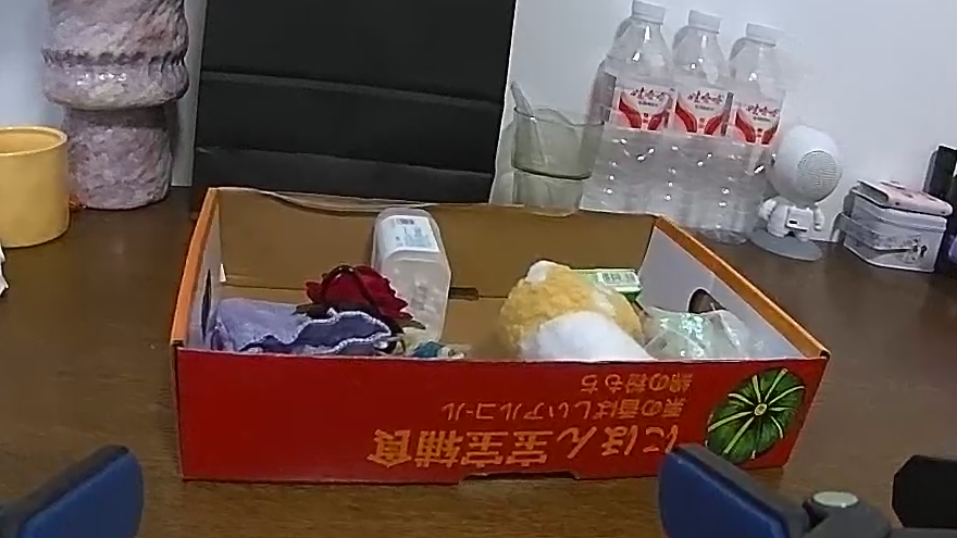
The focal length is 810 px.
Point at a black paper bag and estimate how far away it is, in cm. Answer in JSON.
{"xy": [363, 25], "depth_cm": 63.8}
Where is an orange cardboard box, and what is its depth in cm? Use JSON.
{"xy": [493, 422], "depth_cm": 35.9}
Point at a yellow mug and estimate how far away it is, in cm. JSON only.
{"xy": [10, 184], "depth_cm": 55.8}
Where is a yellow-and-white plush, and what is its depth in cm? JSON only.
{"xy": [571, 317], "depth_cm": 41.8}
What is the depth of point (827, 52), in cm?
77.1
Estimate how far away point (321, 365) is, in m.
0.33
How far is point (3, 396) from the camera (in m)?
0.40
